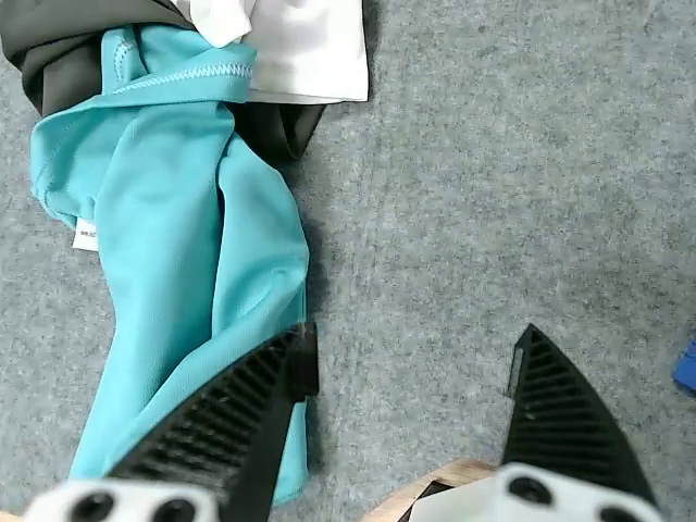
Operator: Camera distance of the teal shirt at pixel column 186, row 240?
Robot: Measured from the camera, the teal shirt at pixel column 186, row 240 is 22.8 cm away.
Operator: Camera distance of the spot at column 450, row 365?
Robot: Measured from the camera, the spot at column 450, row 365 is 24.9 cm away.
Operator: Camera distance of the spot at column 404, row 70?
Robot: Measured from the camera, the spot at column 404, row 70 is 27.4 cm away.
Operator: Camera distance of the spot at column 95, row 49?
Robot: Measured from the camera, the spot at column 95, row 49 is 25.4 cm away.
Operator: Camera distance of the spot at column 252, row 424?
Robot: Measured from the camera, the spot at column 252, row 424 is 9.5 cm away.
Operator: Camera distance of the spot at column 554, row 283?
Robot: Measured from the camera, the spot at column 554, row 283 is 24.3 cm away.
